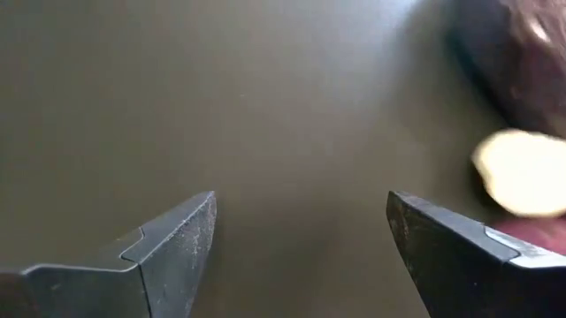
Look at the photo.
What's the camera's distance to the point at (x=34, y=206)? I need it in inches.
4.7 in
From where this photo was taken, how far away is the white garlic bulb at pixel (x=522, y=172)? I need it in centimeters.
11.2 cm
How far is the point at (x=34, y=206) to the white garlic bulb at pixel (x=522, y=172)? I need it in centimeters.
19.9 cm
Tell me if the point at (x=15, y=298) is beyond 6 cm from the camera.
Nope
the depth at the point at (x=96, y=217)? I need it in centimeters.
12.0 cm
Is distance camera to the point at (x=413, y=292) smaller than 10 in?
Yep
